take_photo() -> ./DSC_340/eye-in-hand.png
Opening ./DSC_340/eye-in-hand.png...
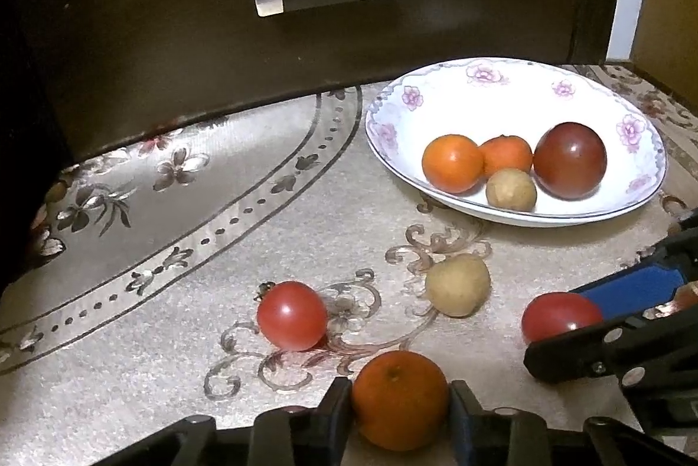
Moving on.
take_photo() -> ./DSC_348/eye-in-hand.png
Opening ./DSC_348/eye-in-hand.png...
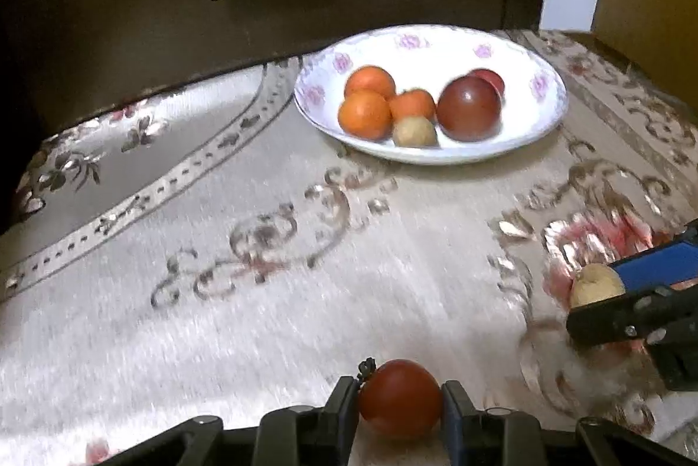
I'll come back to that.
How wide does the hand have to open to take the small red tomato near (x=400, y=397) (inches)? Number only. 1.1
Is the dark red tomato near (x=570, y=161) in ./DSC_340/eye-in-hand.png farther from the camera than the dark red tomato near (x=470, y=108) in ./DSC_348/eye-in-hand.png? No.
